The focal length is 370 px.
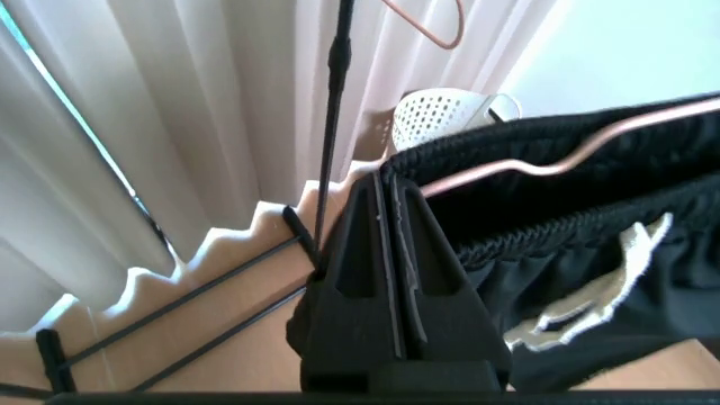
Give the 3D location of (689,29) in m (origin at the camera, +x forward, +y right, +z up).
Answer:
(0.958, 0.868, 0.456)

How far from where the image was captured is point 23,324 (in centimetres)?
100.6

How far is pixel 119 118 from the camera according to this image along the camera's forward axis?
0.708 m

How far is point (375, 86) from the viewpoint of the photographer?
1.084m

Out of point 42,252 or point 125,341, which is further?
point 125,341

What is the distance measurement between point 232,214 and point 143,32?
653 millimetres

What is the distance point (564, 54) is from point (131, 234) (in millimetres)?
1452

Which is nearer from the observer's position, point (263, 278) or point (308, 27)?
point (308, 27)

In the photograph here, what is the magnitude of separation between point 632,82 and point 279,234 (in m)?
1.233

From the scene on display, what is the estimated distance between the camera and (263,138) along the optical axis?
1044 mm

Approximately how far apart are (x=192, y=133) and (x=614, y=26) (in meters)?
1.233

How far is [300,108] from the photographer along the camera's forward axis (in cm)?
99.2

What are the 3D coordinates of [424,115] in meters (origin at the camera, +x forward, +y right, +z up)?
(1.323, 0.240, 0.318)

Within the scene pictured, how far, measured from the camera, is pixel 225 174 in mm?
1011

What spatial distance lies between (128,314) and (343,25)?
1071 millimetres

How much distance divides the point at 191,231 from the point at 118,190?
353 millimetres

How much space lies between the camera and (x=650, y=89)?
107.7 centimetres

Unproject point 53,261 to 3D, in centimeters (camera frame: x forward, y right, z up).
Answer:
(87.9, -74.0, -14.1)

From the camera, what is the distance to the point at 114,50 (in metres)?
0.630

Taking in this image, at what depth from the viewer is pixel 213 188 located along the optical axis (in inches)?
41.89

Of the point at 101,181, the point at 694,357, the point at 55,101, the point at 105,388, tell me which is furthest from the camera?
the point at 694,357

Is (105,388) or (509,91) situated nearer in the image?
(105,388)

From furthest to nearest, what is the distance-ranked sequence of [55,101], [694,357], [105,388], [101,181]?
1. [694,357]
2. [105,388]
3. [101,181]
4. [55,101]
